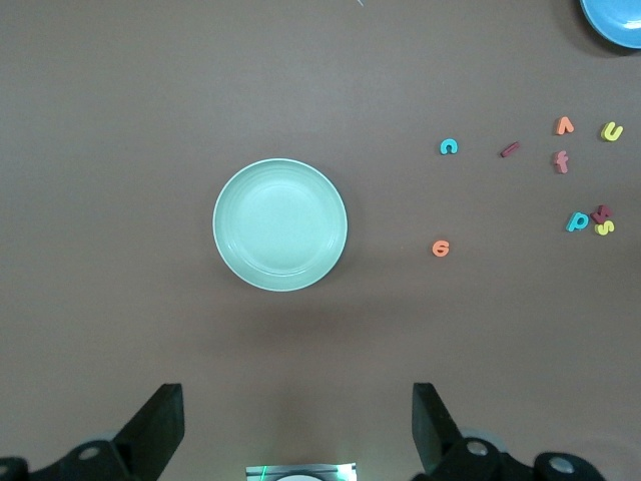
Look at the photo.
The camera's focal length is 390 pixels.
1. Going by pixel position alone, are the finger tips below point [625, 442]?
No.
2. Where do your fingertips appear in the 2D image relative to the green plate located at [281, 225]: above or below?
The fingertips appear below the green plate located at [281, 225] in the 2D image.
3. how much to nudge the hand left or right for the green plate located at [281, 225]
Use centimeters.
5cm to the left or so.
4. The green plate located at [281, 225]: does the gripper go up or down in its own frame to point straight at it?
It's up in the gripper's frame.
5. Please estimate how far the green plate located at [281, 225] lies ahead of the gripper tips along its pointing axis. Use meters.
About 0.43m, forward only.
